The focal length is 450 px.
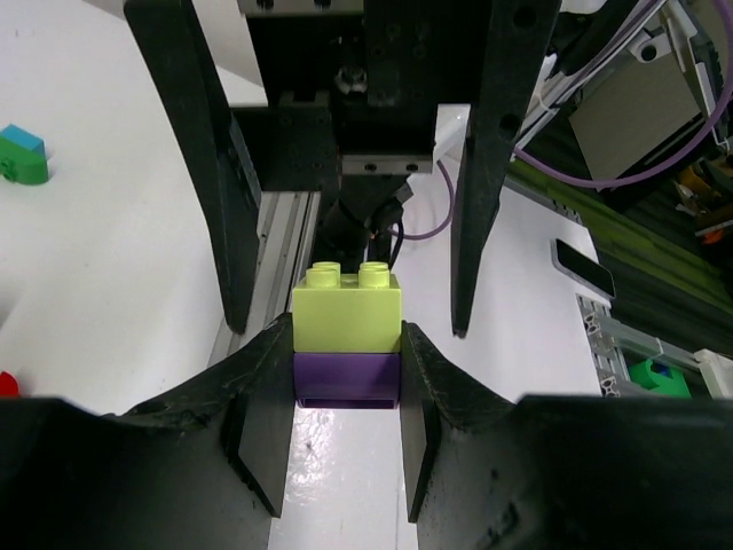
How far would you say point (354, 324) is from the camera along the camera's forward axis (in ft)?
0.437

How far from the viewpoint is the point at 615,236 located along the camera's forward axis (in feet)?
9.737

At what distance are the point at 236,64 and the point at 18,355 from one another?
0.548 meters

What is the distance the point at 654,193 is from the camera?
3808mm

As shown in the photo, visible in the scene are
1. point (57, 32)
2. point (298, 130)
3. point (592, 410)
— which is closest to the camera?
point (592, 410)

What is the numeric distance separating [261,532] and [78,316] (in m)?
0.388

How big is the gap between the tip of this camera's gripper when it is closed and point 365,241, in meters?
0.408

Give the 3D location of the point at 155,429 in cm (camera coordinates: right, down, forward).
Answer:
(-2.3, 1.7, 4.9)

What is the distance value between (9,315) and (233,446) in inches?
16.15

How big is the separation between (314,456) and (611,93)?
3.736 m

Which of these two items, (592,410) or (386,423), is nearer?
(592,410)

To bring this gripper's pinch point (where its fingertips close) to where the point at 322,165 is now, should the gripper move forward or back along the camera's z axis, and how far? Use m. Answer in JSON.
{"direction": "forward", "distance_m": 0.058}

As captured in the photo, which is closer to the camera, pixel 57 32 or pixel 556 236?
pixel 57 32

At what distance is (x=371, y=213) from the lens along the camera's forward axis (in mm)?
492

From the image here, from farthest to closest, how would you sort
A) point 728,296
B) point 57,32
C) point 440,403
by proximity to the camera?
point 728,296, point 57,32, point 440,403

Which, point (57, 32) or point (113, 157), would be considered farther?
point (57, 32)

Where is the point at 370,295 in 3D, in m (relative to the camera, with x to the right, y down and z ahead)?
(0.001, 0.005, 0.133)

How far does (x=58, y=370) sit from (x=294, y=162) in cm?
30.6

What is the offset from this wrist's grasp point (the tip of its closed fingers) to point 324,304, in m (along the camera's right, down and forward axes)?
(-0.006, -0.009, -0.016)

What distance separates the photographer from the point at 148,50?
0.146 m

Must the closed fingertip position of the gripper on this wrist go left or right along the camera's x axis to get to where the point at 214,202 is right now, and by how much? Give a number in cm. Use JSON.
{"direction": "left", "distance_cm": 5.1}

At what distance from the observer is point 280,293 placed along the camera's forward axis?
0.519 meters

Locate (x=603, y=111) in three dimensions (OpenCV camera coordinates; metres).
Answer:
(1.759, -1.244, 3.314)

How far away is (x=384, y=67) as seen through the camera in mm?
167

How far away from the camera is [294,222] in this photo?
58.7 centimetres

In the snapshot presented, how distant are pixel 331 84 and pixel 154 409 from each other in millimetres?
155

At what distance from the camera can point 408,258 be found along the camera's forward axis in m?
0.646
